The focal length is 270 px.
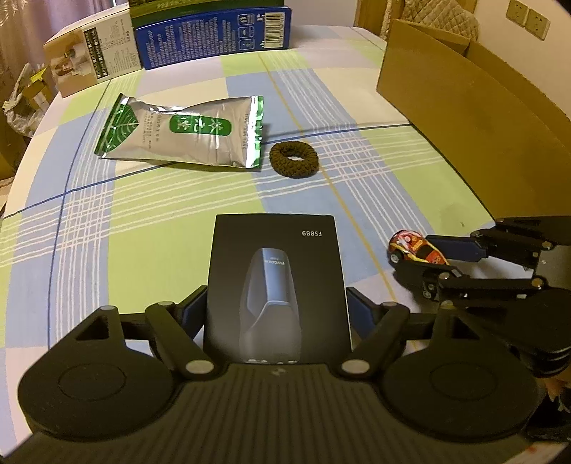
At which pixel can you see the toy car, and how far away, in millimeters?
(415, 246), 182 millimeters

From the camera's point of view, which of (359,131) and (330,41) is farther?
(330,41)

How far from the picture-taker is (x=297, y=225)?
162mm

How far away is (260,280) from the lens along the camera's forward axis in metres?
0.140

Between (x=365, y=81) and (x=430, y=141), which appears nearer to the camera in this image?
(x=430, y=141)

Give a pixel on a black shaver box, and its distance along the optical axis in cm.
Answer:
[274, 257], 14.8 cm

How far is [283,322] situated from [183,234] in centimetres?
12.5

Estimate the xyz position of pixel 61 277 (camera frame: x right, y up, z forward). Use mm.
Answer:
(-199, -47, 181)

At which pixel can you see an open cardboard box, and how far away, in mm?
[464,118], 228 mm

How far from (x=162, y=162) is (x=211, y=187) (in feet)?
0.233

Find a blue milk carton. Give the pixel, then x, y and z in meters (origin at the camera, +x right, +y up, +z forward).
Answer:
[213,36], at (-0.114, 0.334, 0.372)

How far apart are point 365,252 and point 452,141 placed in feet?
0.630

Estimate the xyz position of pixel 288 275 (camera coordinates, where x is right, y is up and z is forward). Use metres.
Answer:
(0.006, -0.027, 0.143)

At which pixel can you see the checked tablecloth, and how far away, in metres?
[142, 213], 0.222 metres

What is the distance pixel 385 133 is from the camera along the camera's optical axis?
0.985 ft

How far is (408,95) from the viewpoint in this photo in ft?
0.985

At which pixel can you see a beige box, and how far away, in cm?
(93,53), 31.1 cm

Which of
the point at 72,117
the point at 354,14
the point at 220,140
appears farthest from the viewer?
the point at 354,14

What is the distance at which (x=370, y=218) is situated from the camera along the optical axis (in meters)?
0.228

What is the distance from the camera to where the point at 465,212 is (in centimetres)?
23.8

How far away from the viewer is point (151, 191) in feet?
0.776

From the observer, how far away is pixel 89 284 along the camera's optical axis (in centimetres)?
18.1

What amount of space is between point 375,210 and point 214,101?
195 millimetres
